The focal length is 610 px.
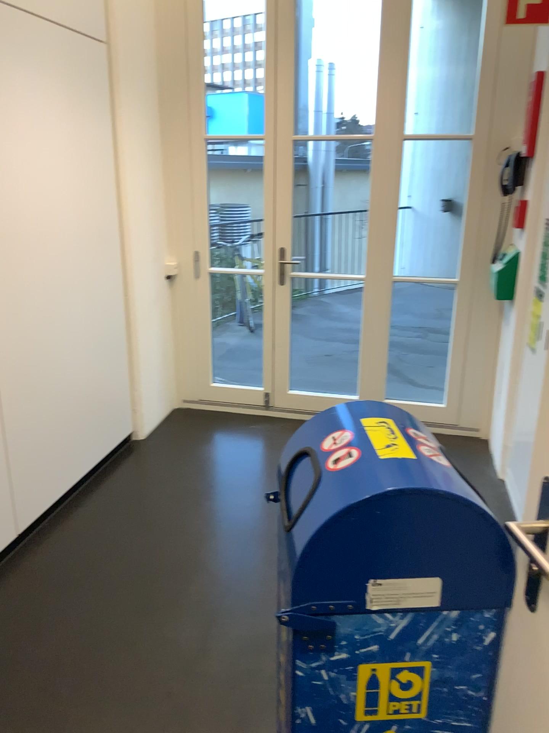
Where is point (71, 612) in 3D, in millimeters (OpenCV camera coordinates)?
(-735, 925, 2211)

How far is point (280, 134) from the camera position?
3.49 m

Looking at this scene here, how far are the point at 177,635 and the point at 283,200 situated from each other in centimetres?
244

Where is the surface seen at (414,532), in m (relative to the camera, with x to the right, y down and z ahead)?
(0.23, 0.28, 0.98)

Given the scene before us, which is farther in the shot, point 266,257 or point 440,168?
point 266,257

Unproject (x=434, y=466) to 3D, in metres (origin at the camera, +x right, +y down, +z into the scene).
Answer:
(0.27, 0.18, 1.02)

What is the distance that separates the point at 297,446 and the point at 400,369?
3.44 meters

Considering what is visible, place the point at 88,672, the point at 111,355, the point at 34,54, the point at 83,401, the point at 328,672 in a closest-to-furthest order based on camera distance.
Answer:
the point at 328,672
the point at 88,672
the point at 34,54
the point at 83,401
the point at 111,355

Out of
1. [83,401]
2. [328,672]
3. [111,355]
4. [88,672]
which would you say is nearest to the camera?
[328,672]

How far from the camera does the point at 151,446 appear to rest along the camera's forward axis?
11.6ft

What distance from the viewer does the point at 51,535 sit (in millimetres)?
2660

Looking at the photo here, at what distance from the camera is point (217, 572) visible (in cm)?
244

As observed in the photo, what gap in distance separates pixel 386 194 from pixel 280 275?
2.58ft

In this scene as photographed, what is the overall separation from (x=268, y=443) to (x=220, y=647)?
1.61 metres

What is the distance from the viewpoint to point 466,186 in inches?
132

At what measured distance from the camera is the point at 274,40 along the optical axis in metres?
3.37

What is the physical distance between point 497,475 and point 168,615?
6.19ft

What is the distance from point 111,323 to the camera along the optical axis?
3.29 meters

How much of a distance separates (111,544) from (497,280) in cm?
241

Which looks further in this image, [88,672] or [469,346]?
[469,346]

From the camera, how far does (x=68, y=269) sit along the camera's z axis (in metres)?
2.81

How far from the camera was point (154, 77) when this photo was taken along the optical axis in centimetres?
335

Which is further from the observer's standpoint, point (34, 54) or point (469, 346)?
point (469, 346)
